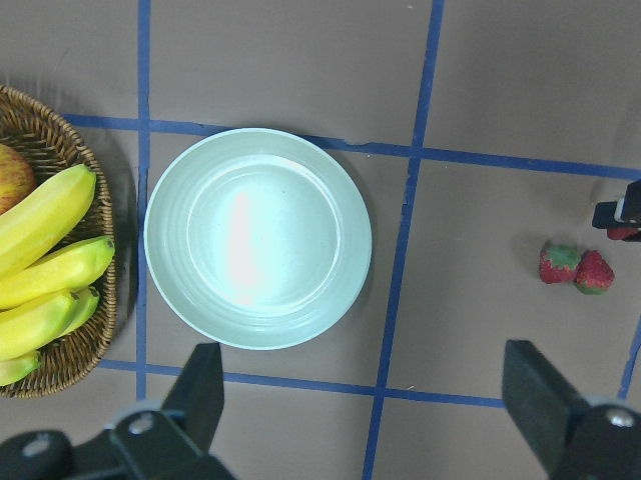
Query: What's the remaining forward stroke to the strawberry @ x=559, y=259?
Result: The strawberry @ x=559, y=259 is 24.9 centimeters ahead.
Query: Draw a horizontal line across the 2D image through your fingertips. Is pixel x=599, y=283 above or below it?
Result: Pixel x=599, y=283 appears above the fingertips in the 2D image.
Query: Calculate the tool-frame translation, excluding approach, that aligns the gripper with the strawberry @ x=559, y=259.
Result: The gripper should go 18.3 centimeters to the right and 3.0 centimeters down.
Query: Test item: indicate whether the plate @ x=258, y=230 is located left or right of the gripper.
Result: Left, I think.
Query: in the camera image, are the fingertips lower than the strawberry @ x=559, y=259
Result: Yes.
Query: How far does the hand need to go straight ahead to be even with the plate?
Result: 26.5 centimeters ahead.
